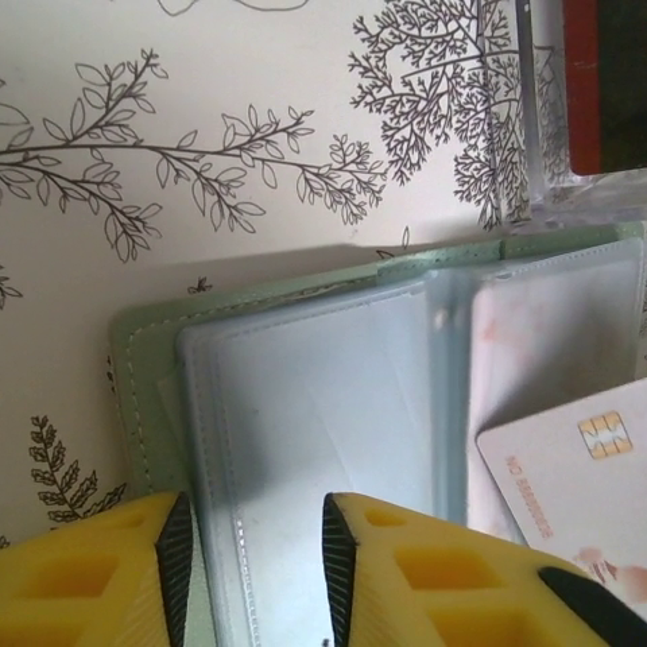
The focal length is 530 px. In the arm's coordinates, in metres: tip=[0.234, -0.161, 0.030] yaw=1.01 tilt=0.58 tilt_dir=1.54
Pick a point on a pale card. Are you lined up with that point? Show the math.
Pale card: at (580, 527)
Spot straight below the gripper: (231, 493)
Offset right in the picture ≈ 0.087 m
Offset up in the picture ≈ -0.024 m
Picture right, in the arm's axes = (cos(yaw), sin(yaw)) = (cos(1.01), sin(1.01)) = (0.532, 0.847)
Picture up, in the arm's axes = (-sin(yaw), cos(yaw)) = (-0.847, 0.532)
Move = offset right * picture right + offset up * picture up = 0.087 * (0.532, 0.847) + (-0.024) * (-0.847, 0.532) = (0.067, 0.061) m
New position = tip + move = (0.234, -0.161) + (0.067, 0.061) = (0.301, -0.100) m
Distance to move = sqrt(0.067^2 + 0.061^2) = 0.091 m
Lined up (within 0.02 m)? 0.091 >= 0.02, so no
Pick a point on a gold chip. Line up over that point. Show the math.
Gold chip: at (603, 434)
Spot straight below the gripper: (231, 493)
Offset right in the picture ≈ 0.087 m
Offset up in the picture ≈ 0.001 m
Picture right, in the arm's axes = (cos(yaw), sin(yaw)) = (cos(1.01), sin(1.01)) = (0.532, 0.847)
Picture up, in the arm's axes = (-sin(yaw), cos(yaw)) = (-0.847, 0.532)
Move = offset right * picture right + offset up * picture up = 0.087 * (0.532, 0.847) + 0.001 * (-0.847, 0.532) = (0.045, 0.074) m
New position = tip + move = (0.234, -0.161) + (0.045, 0.074) = (0.279, -0.087) m
Distance to move = sqrt(0.045^2 + 0.074^2) = 0.087 m
Lined up before moving (within 0.02 m)? 0.087 >= 0.02, so no
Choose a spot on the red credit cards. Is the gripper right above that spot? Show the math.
Red credit cards: at (620, 81)
Spot straight below the gripper: (231, 493)
Offset right in the picture ≈ 0.104 m
Offset up in the picture ≈ 0.085 m
Picture right, in the arm's axes = (cos(yaw), sin(yaw)) = (cos(1.01), sin(1.01)) = (0.532, 0.847)
Picture up, in the arm's axes = (-sin(yaw), cos(yaw)) = (-0.847, 0.532)
Move = offset right * picture right + offset up * picture up = 0.104 * (0.532, 0.847) + 0.085 * (-0.847, 0.532) = (-0.017, 0.133) m
New position = tip + move = (0.234, -0.161) + (-0.017, 0.133) = (0.217, -0.028) m
Distance to move = sqrt((-0.017)^2 + 0.133^2) = 0.134 m
Lined up (within 0.02 m)? 0.134 >= 0.02, so no
